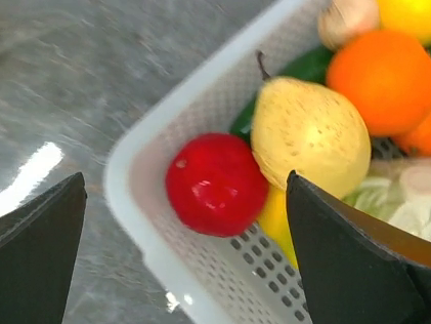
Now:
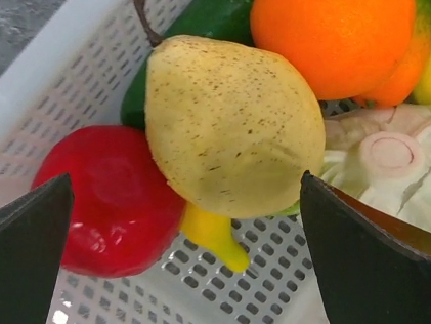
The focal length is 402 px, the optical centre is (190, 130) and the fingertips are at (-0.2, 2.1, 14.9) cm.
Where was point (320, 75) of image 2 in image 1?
[371, 114]
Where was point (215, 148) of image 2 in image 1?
[297, 141]
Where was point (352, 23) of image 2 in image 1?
[393, 82]
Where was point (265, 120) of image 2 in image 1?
[330, 126]
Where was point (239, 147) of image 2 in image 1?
[312, 141]
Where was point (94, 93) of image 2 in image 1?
[217, 114]
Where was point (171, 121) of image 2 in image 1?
[271, 124]
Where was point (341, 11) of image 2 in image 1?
[385, 74]
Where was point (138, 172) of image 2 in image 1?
[240, 162]
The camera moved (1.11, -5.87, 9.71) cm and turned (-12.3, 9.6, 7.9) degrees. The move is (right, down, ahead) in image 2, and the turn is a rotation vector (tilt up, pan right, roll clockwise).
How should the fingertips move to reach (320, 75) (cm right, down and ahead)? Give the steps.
Same point in image 1: (371, 114)
Lens distortion: small
With the camera's turn undone = (371, 114) rotated by (12.3, -9.6, -7.9) degrees = (290, 9)
Disparity in y = 9 − 75 = -66 px
Pixels from centre = 9 − 130 = -121 px
Depth = (focal length × move down − pixels from centre × move ahead) ÷ disparity = (402 × (-5.87) − (-121) × 9.71) ÷ (-66) = (-2359.74 − (-1174.91)) ÷ (-66) = -1184.83 ÷ (-66) = 18.0 cm
Right of the camera = (x − centre x) × depth ÷ focal length = (320 − 190) × 18.0 ÷ 402 = 5.8 cm
Down from the camera = (y − centre y) × depth ÷ focal length = (75 − 130) × 18.0 ÷ 402 = -2.5 cm
Offset = (right, down, depth) − fingertips = (5.8, -2.5, 18.0) − (-0.2, 2.1, 14.9) = (6.0, -4.6, 3.1) cm
If I closed now, would that point be between the fingertips? no
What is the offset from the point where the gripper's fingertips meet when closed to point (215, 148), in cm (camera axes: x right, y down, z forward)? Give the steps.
Same point in image 1: (297, 141)
Lens distortion: small
With the camera's turn undone = (297, 141) rotated by (12.3, -9.6, -7.9) degrees = (223, 45)
Disparity in y = 45 − 148 = -103 px
Pixels from centre = 45 − 130 = -85 px
Depth = (focal length × move down − pixels from centre × move ahead) ÷ disparity = (402 × (-5.87) − (-85) × 9.71) ÷ (-103) = (-2359.74 − (-825.35)) ÷ (-103) = -1534.39 ÷ (-103) = 14.9 cm
Right of the camera = (x − centre x) × depth ÷ focal length = (215 − 190) × 14.9 ÷ 402 = 0.9 cm
Down from the camera = (y − centre y) × depth ÷ focal length = (148 − 130) × 14.9 ÷ 402 = 0.7 cm
Offset = (right, down, depth) − fingertips = (0.9, 0.7, 14.9) − (-0.2, 2.1, 14.9) = (1.1, -1.4, 0.0) cm
If I closed now, would that point be between the fingertips? maybe
